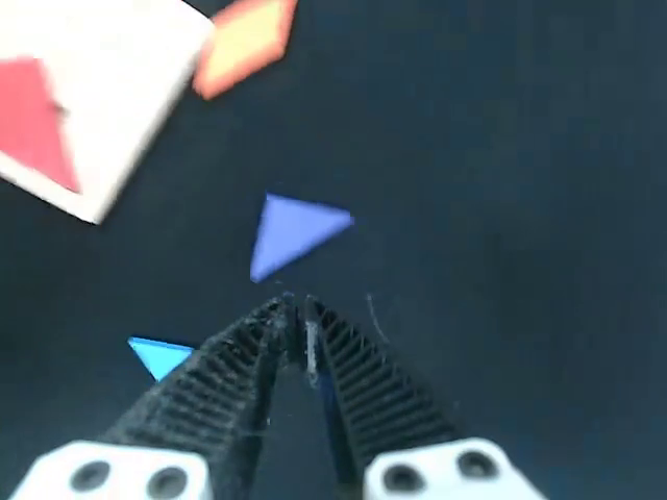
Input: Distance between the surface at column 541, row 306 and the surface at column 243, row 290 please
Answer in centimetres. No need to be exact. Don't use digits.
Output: Nineteen centimetres
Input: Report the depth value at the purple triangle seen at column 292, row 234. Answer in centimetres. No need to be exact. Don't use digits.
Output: Twenty-seven centimetres
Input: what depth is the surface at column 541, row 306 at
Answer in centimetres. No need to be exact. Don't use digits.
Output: Thirty centimetres
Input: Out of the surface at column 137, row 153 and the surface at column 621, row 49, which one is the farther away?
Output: The surface at column 621, row 49
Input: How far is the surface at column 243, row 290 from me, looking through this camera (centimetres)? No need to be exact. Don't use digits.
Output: Twenty-six centimetres
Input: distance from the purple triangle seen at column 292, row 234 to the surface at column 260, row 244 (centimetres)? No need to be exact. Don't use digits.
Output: Two centimetres
